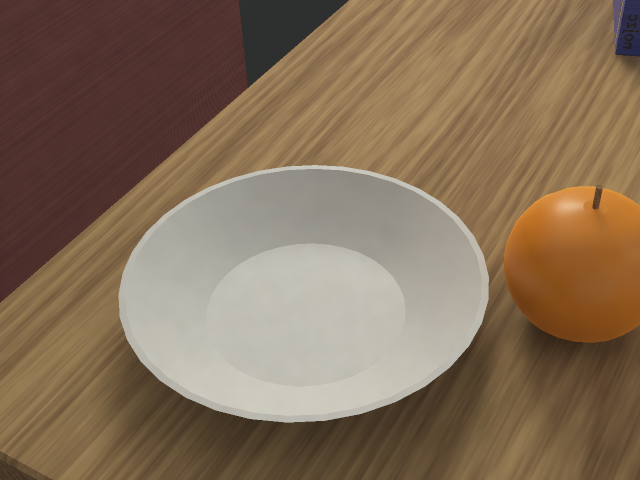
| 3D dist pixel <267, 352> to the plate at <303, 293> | 37 mm |
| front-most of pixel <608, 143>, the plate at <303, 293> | The plate at <303, 293> |
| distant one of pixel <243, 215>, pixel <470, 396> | Pixel <243, 215> |
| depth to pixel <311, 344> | 388 mm |
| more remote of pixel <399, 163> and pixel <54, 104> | Pixel <54, 104> |
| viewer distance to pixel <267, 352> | 386 mm |
